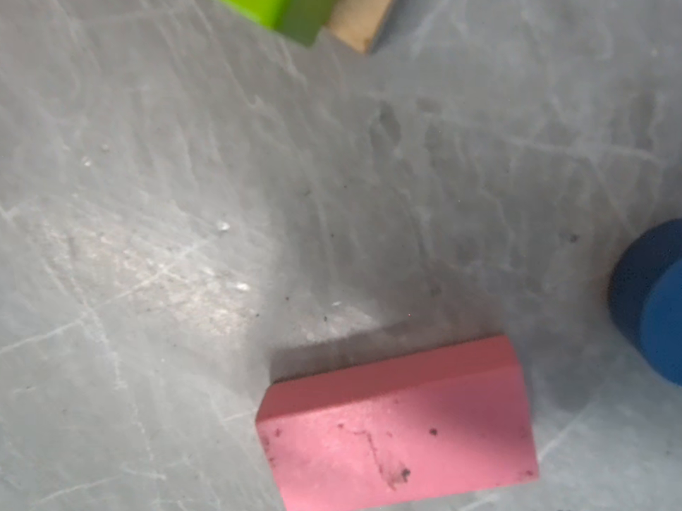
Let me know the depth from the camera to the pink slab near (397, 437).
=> That's 10.5 centimeters.
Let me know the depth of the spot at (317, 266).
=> That's 11.1 centimeters.
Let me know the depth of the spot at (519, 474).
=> That's 10.4 centimeters.
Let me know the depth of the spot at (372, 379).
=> That's 10.9 centimeters.
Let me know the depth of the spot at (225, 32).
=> That's 9.8 centimeters.
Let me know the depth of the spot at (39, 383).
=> That's 12.9 centimeters.
